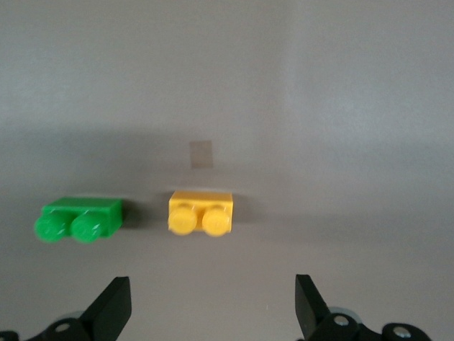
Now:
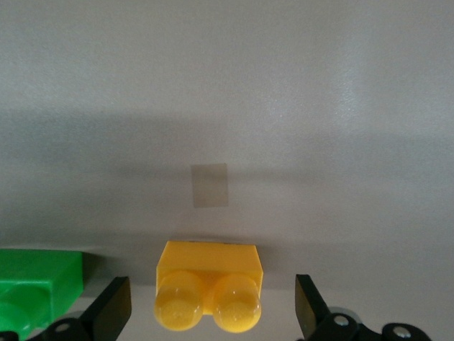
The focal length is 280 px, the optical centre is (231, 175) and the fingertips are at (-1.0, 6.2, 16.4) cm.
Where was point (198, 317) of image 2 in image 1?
[193, 225]
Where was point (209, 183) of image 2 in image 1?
[200, 153]
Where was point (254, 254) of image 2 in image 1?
[229, 196]
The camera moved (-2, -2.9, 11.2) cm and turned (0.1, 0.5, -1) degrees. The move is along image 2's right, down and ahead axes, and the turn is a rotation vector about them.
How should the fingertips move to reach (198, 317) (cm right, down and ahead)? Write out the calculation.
Match in image 1: (193, 225)
Lens distortion: small
Without the rotation = (193, 225) rotated by (-0.1, -0.5, 1) degrees = (190, 225)
Parallax in y = 225 - 317 = -92 px
Pixels from centre = 225 - 175 = 50 px
Depth = (focal length × move down - pixels from centre × move ahead) / parallax = (280 × (-2.9) - 50 × 11.2) / (-92) = (-812 - 560) / (-92) = -1372 / (-92) = 14.9 cm
Right of the camera = (x - centre x) × depth / focal length = (198 - 231) × 14.9 / 280 = -1.8 cm
Down from the camera = (y - centre y) × depth / focal length = (317 - 175) × 14.9 / 280 = 7.6 cm
Offset = (right, down, depth) - fingertips = (-1.8, 7.6, 14.9) - (-1.0, 6.2, 16.4) = (-0.8, 1.4, -1.5) cm
If I closed now, would that point be between the fingertips? maybe
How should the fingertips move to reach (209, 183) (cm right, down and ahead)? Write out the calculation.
Match in image 1: (200, 153)
Lens distortion: small
Without the rotation = (200, 153) rotated by (-0.1, -0.5, 1) degrees = (198, 153)
Parallax in y = 153 - 183 = -30 px
Pixels from centre = 153 - 175 = -22 px
Depth = (focal length × move down - pixels from centre × move ahead) / parallax = (280 × (-2.9) - (-22) × 11.2) / (-30) = (-812 - (-246.4)) / (-30) = -565.6 / (-30) = 18.9 cm
Right of the camera = (x - centre x) × depth / focal length = (209 - 231) × 18.9 / 280 = -1.5 cm
Down from the camera = (y - centre y) × depth / focal length = (183 - 175) × 18.9 / 280 = 0.5 cm
Offset = (right, down, depth) - fingertips = (-1.5, 0.5, 18.9) - (-1.0, 6.2, 16.4) = (-0.5, -5.7, 2.5) cm
If I closed now, would that point be between the fingertips? no
